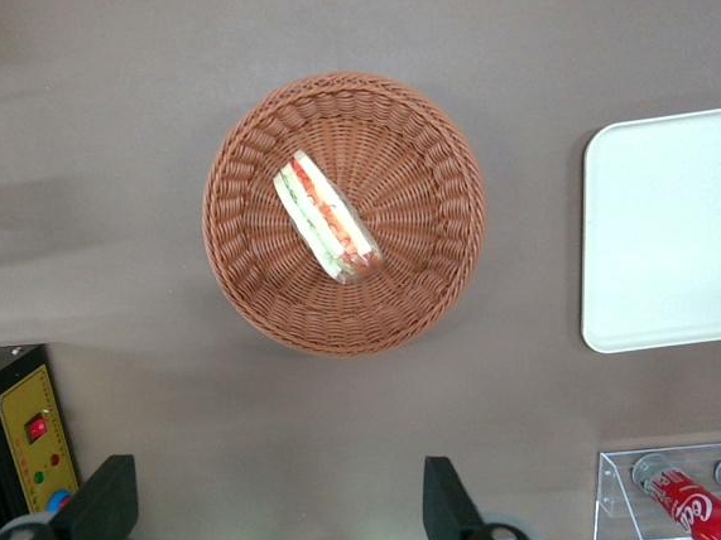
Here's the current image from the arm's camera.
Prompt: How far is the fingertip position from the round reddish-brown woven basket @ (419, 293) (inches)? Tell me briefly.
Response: The separation between the fingertips and the round reddish-brown woven basket @ (419, 293) measures 16.3 inches.

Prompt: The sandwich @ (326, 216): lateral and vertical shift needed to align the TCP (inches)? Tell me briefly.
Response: Getting the TCP in line with the sandwich @ (326, 216) takes 0.8 inches right and 3.4 inches up.

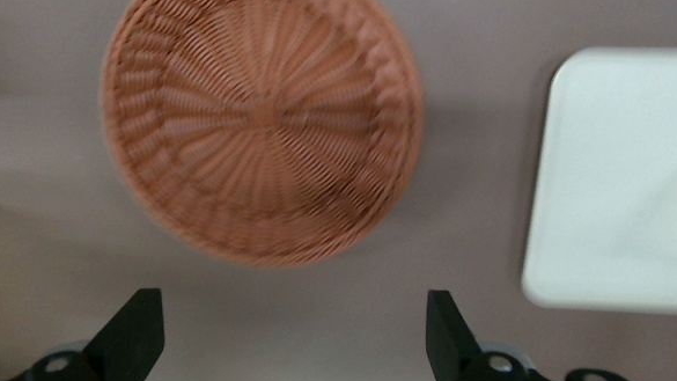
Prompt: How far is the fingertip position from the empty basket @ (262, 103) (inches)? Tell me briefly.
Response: The separation between the fingertips and the empty basket @ (262, 103) measures 11.9 inches.

